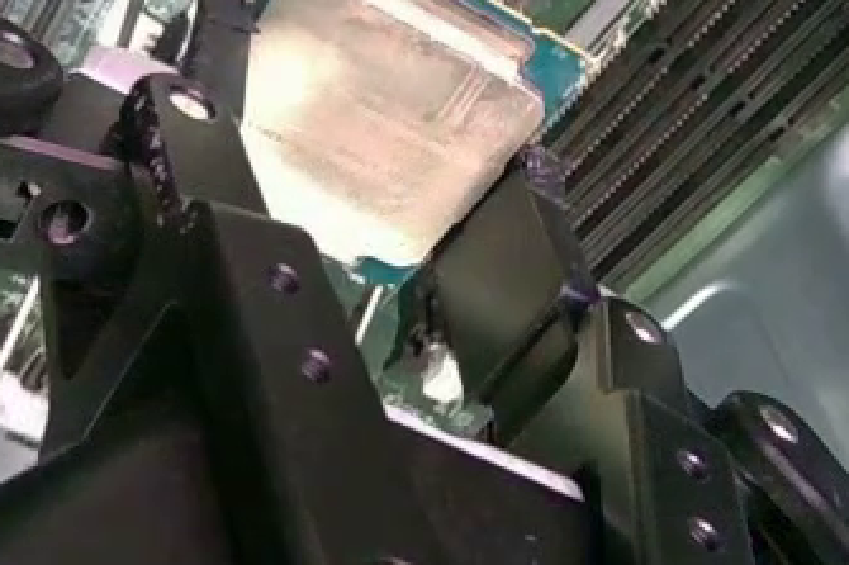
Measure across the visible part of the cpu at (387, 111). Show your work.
True size ≈ 4.2 cm
Opposite edges: (255, 31), (497, 179)
Apparent size = √((497 - 255)² + (179 - 31)²) = 284 px
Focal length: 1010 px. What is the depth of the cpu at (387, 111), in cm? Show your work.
Depth = focal length × true size / apparent size = 1010 × 4.2 / 284 = 14.9 cm
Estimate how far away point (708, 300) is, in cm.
20.4
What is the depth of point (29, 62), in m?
0.104
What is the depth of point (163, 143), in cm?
10.2
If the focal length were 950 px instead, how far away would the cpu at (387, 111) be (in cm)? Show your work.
Depth = focal length × true size / apparent size = 950 × 4.2 / 284 = 14.0 cm
